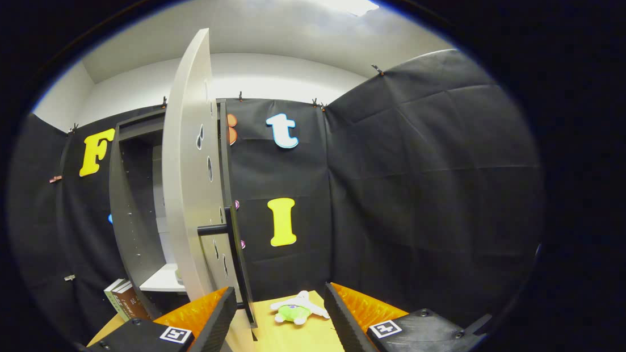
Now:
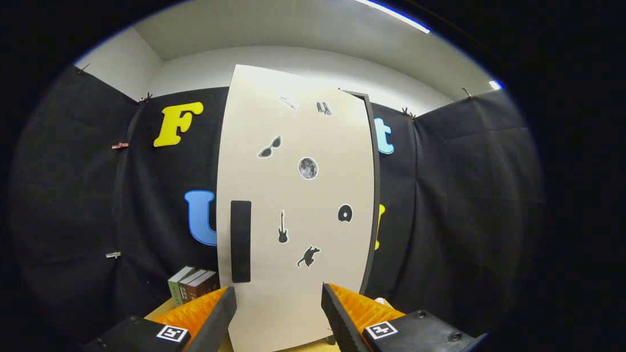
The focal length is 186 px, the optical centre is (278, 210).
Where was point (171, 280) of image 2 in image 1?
[105, 290]
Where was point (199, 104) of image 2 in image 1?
[112, 131]
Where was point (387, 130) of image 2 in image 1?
[291, 124]
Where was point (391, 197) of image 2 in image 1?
[304, 189]
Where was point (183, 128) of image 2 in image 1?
[100, 156]
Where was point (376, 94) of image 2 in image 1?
[281, 90]
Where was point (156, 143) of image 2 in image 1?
[81, 173]
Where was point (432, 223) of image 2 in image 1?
[351, 209]
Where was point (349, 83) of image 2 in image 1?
[252, 84]
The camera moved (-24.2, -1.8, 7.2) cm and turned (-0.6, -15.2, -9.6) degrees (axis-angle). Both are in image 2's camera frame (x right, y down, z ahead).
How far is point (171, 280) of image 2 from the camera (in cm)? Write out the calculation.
Same point in image 1: (105, 290)
Lens distortion: too large to triangulate
Depth by eye ≈ 51.7 cm
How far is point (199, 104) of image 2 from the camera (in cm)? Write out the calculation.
Same point in image 1: (112, 131)
Lens distortion: too large to triangulate
Depth by eye ≈ 79.2 cm
